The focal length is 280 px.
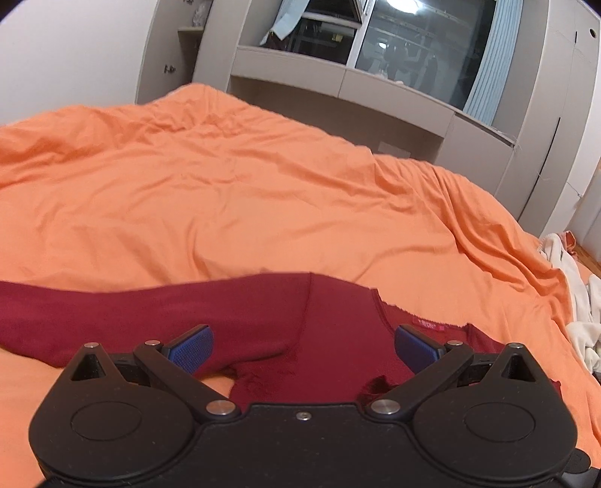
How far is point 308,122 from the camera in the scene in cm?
169.0

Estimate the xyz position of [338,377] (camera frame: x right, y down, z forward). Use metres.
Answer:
(0.034, 0.121, 0.272)

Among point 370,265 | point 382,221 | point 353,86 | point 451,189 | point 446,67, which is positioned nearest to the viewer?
point 370,265

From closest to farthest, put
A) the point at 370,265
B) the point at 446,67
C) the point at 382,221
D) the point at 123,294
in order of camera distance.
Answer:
1. the point at 123,294
2. the point at 370,265
3. the point at 382,221
4. the point at 446,67

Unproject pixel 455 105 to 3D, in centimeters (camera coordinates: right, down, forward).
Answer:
(128.0, -132.6, 188.6)

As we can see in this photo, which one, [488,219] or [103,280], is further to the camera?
[488,219]

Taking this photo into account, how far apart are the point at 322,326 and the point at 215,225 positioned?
24.6 centimetres

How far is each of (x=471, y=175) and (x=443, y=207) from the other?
1063 mm

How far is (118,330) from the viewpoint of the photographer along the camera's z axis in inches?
8.88

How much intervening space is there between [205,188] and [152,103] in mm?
558

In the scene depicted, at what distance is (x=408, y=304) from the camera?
0.415 meters

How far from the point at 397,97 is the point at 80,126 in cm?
151.2

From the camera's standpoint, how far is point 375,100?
1383mm

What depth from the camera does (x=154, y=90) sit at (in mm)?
1467

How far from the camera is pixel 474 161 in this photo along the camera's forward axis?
1.420 m

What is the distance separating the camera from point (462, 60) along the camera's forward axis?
5.705ft

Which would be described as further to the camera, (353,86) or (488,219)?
(353,86)

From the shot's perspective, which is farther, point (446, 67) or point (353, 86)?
point (446, 67)

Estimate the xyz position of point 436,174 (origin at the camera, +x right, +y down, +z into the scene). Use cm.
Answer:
(39.5, -25.8, 75.4)

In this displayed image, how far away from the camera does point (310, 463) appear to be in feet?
0.142

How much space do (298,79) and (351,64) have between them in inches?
30.13

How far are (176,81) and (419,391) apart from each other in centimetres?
227.4

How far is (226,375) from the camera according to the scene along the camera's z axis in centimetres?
24.7
